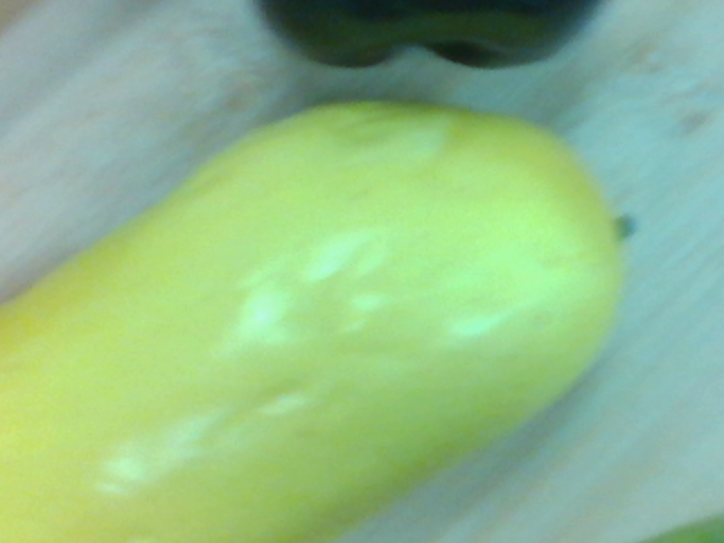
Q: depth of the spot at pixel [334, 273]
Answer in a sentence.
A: I'd estimate 20.0 cm.
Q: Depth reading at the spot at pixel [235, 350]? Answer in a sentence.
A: The spot at pixel [235, 350] sits about 20.0 cm away.
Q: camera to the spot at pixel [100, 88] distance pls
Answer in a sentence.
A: I'd say 24.9 cm.
